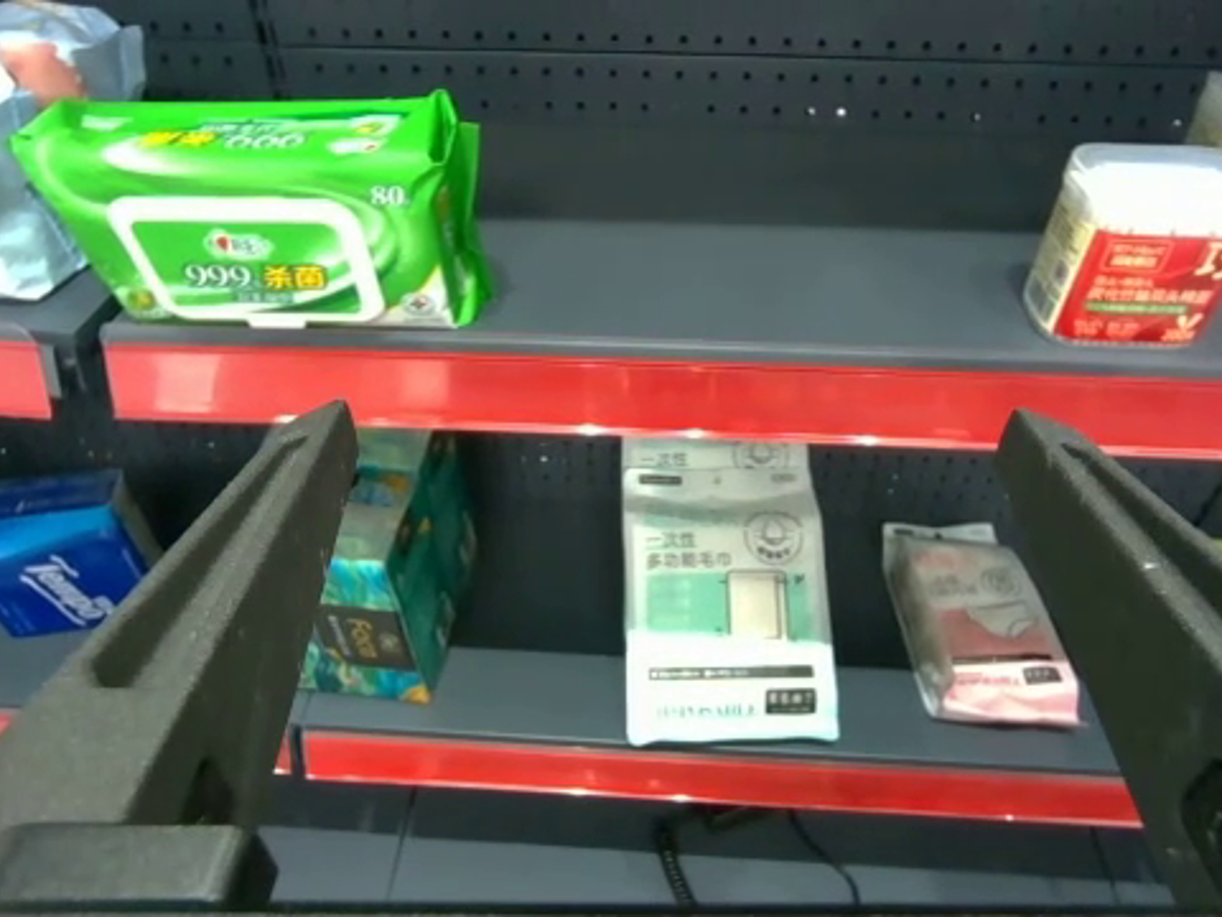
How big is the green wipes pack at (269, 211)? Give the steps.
Real size ~ 18.4 cm
Edge pixels: (63, 216), (471, 208)
Size in the image = sqrt((471 - 63)**2 + (216 - 208)**2) = 408 px
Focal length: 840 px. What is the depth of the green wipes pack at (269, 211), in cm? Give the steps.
Distance from the camera = focal length * real size / size in the image = 840 * 18.4 / 408 = 37.9 cm
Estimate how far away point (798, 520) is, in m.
0.734
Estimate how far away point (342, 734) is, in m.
0.707
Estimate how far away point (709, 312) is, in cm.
44.1
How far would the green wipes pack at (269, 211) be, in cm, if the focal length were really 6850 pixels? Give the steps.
Distance from the camera = focal length * real size / size in the image = 6850 * 18.4 / 408 = 308.9 cm
